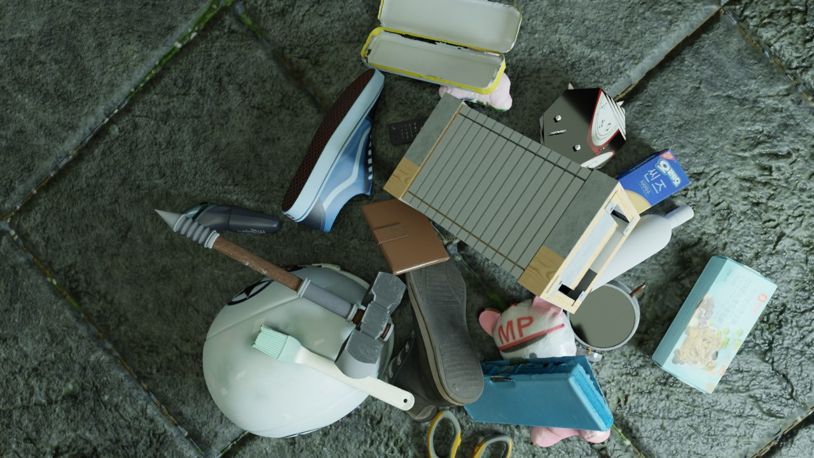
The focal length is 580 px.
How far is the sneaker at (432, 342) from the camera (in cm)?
80.9
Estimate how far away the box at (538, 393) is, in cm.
75.5
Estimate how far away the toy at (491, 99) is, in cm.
81.3
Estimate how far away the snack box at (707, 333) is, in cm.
79.3
